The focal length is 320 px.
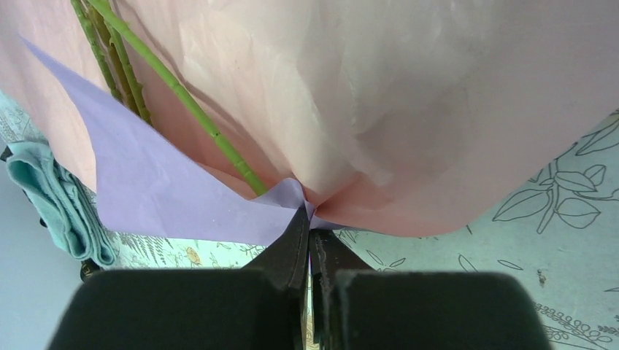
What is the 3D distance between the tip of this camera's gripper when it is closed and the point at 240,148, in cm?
5.1

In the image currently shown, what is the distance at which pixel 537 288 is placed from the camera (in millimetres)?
103

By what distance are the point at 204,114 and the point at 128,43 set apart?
68mm

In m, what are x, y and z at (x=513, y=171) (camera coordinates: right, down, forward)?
(0.060, -0.002, 0.094)

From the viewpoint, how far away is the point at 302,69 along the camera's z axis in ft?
0.386

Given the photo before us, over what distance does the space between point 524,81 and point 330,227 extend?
8.6cm

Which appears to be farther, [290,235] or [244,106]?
[244,106]

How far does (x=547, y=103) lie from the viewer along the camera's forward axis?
0.083m

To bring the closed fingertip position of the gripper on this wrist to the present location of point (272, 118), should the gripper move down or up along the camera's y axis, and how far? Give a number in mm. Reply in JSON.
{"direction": "up", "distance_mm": 44}

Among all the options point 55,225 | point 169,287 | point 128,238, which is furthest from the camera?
point 55,225

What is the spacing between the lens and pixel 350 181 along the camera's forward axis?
5.19 inches

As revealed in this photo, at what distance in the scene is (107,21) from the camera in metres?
0.171

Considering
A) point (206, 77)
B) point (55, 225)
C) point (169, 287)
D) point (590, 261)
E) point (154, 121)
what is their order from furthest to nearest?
point (55, 225) > point (154, 121) > point (206, 77) > point (590, 261) > point (169, 287)

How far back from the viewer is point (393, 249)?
0.433 feet

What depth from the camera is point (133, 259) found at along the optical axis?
0.379 m

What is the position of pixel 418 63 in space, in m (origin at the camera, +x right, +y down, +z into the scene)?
(0.032, -0.035, 0.096)

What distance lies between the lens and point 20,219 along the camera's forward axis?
1.924 feet

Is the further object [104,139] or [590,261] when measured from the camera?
[104,139]

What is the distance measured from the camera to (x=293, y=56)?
0.385ft

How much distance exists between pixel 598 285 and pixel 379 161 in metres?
0.076

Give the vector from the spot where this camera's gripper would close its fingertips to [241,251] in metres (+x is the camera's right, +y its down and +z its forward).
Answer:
(-0.047, 0.031, 0.063)

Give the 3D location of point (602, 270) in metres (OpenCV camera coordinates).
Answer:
(0.083, 0.026, 0.089)

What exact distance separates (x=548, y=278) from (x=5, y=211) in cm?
79.3

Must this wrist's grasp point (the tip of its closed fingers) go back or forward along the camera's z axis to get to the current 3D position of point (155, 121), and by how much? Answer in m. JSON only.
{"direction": "forward", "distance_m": 0.050}

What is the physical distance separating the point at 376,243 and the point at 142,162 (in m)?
0.163

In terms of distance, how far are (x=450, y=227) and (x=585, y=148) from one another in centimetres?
4.6

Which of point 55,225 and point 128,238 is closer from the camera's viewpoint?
point 128,238
